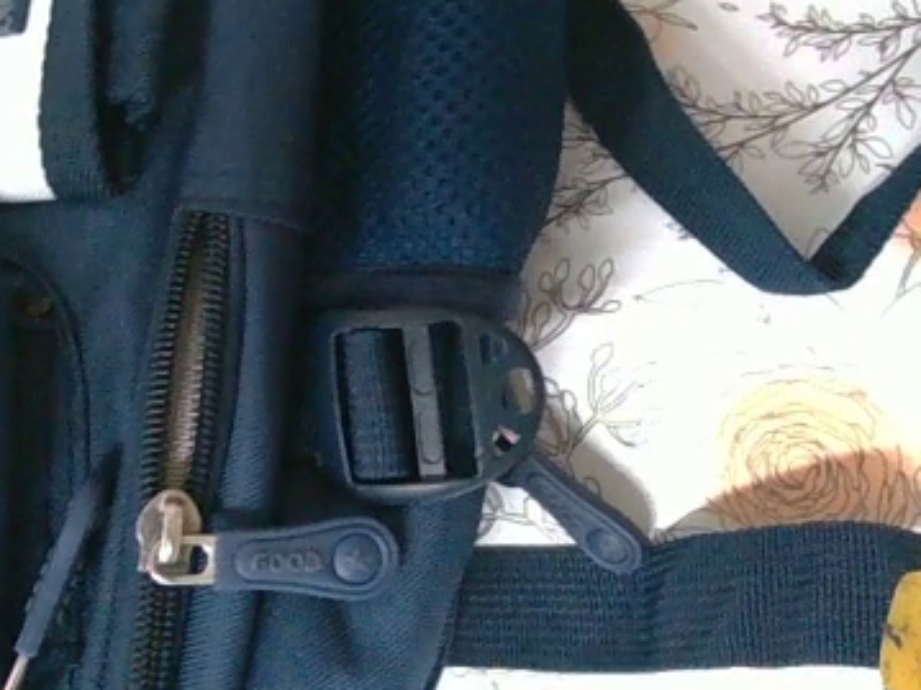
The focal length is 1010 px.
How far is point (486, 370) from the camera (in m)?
0.167
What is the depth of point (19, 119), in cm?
17.9
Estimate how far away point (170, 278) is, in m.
0.171
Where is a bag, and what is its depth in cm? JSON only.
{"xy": [88, 21], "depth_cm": 17.8}
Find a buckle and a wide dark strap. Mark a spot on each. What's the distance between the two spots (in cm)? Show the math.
Buckle: pixel (429, 393), depth: about 16.6 cm
Wide dark strap: pixel (794, 593), depth: about 16.9 cm
Gap in the image plane: about 7.1 cm
Depth gap = 16.9 - 16.6 = 0.3 cm
Straight-line distance = sqrt(gap in the image plane^2 + depth gap^2) = sqrt(7.1^2 + 0.3^2) = 7.1 cm
